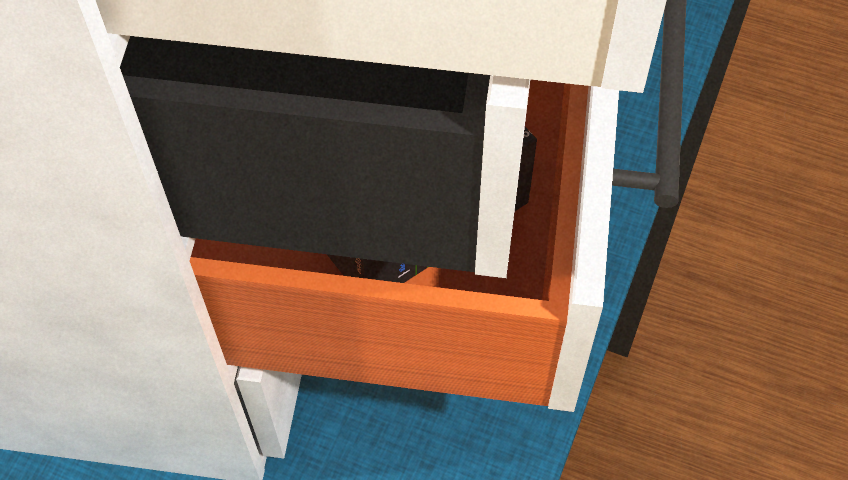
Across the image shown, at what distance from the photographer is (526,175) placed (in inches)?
22.93

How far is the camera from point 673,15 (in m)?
0.59

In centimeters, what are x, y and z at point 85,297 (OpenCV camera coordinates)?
(-13.9, 2.4, 48.8)

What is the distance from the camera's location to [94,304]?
1.617 ft

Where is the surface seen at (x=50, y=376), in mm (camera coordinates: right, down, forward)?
(-179, 66, 572)

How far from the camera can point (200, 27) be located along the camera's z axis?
1.147 ft

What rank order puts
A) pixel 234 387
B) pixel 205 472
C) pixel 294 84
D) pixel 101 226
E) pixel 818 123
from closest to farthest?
pixel 101 226, pixel 294 84, pixel 234 387, pixel 205 472, pixel 818 123

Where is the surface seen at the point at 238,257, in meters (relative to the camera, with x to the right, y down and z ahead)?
(-0.093, 0.009, 0.594)

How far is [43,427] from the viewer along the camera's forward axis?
640 mm

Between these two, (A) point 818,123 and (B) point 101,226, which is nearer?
(B) point 101,226

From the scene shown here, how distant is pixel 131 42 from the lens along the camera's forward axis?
0.51 meters

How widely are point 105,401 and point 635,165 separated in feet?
1.23

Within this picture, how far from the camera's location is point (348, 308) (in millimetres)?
497

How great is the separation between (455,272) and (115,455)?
0.747 feet

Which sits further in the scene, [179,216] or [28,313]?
[28,313]

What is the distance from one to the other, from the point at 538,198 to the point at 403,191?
0.21m

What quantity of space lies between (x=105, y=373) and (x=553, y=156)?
250 mm

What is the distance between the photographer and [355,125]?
0.38 meters

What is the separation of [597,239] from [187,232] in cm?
16.1

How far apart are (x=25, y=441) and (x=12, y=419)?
0.03 m

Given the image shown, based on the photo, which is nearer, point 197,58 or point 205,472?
point 197,58

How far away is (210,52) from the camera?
50.5 cm

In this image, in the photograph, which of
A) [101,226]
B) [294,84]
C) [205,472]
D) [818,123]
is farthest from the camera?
[818,123]
